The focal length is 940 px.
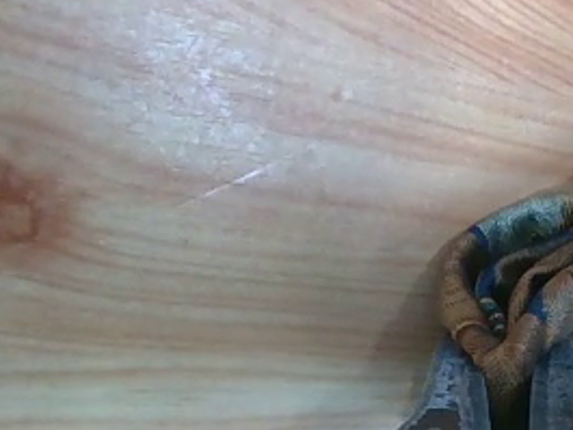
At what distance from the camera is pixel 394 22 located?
0.433ft

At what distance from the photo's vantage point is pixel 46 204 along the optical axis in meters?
0.121

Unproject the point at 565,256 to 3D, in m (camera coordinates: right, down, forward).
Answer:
(0.043, 0.006, 0.140)

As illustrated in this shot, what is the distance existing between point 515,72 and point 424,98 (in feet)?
0.053

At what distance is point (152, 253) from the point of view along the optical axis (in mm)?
128

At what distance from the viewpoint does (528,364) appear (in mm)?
123

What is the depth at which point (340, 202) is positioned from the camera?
0.447ft

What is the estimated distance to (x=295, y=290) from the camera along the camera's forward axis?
5.40 inches

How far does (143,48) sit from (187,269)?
0.029 metres

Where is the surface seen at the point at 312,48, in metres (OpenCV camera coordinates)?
(0.004, -0.022, 0.129)

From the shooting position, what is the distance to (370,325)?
5.66 inches

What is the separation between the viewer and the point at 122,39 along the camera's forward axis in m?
0.120

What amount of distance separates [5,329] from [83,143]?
0.024 meters

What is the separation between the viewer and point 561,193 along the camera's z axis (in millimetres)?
151

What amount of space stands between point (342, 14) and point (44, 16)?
37 mm

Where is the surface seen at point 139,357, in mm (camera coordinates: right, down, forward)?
(-18, 19, 131)
